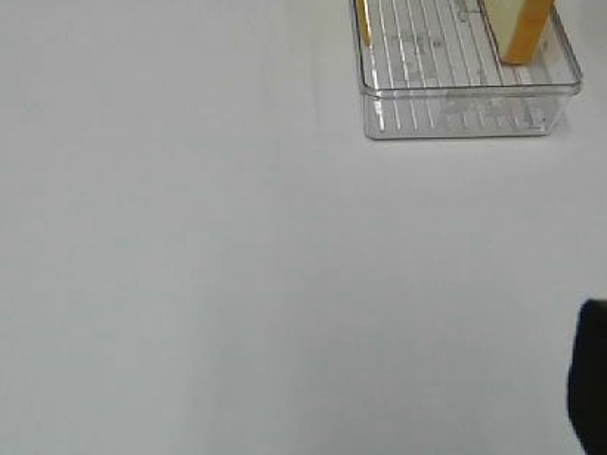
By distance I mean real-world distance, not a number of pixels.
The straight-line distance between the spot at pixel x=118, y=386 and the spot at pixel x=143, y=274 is 6.6 cm.
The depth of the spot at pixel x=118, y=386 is 37.6 cm.
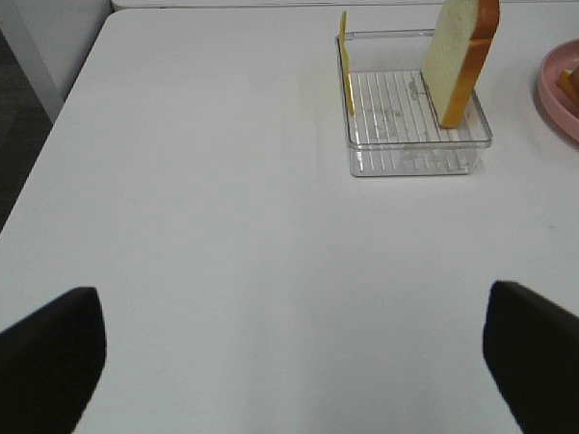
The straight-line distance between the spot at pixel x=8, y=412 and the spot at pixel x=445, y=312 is 34.9 cm.
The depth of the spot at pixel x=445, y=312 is 38.4 cm.
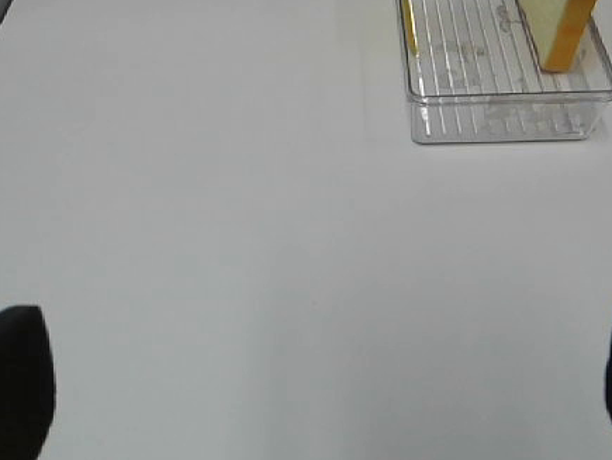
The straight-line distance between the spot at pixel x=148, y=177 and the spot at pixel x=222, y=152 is 5.2 cm.
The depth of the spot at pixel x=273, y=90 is 50.8 cm.
